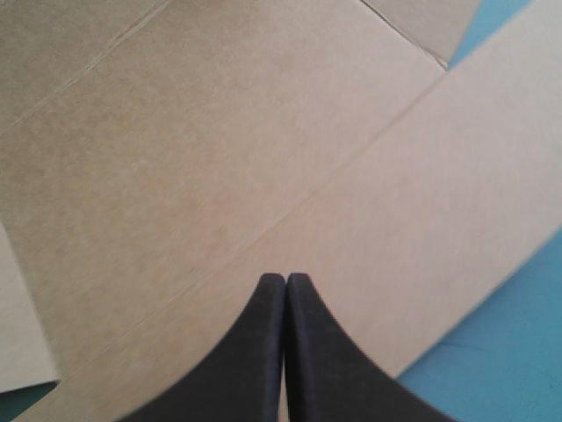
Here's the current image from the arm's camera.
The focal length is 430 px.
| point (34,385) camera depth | 234mm |
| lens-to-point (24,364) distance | 235mm |
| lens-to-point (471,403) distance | 217mm |
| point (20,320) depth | 248mm |
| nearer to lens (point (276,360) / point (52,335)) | Point (276,360) |
